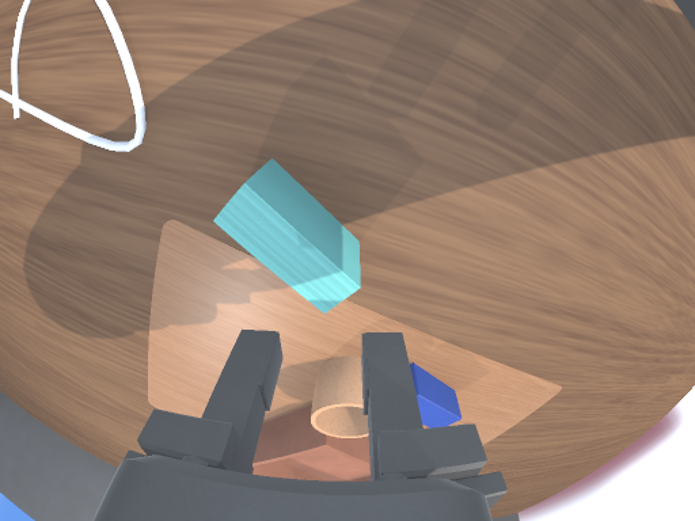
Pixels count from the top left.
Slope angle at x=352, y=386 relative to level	89 degrees
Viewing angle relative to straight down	31 degrees
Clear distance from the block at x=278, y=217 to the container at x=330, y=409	7 centimeters
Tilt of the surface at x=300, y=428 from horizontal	90 degrees
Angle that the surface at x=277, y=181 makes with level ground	90 degrees
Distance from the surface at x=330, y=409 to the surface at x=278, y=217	16 centimeters
